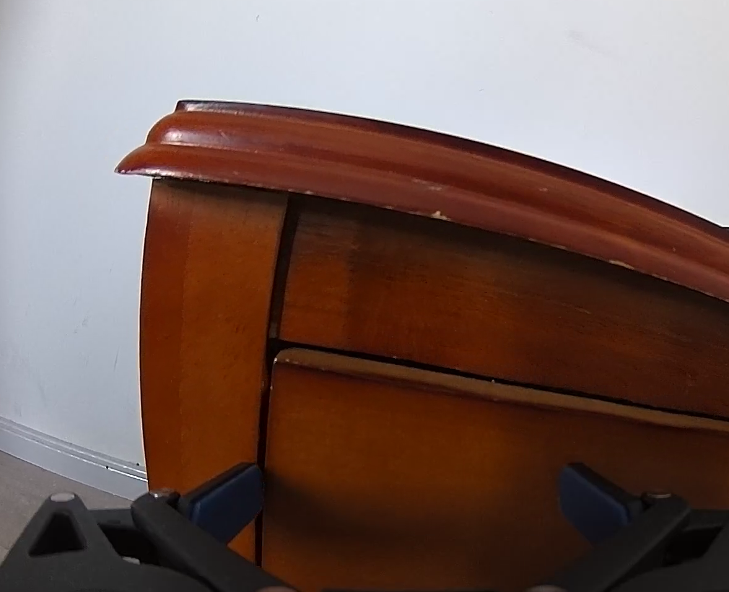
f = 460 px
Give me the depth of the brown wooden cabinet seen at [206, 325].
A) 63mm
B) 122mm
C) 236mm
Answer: B)
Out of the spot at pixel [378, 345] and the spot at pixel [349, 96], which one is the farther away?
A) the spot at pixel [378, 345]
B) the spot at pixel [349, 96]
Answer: B)
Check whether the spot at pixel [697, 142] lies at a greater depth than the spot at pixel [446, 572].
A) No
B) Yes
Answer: B)
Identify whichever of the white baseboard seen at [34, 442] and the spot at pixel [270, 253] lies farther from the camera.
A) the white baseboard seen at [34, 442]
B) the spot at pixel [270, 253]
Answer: A)
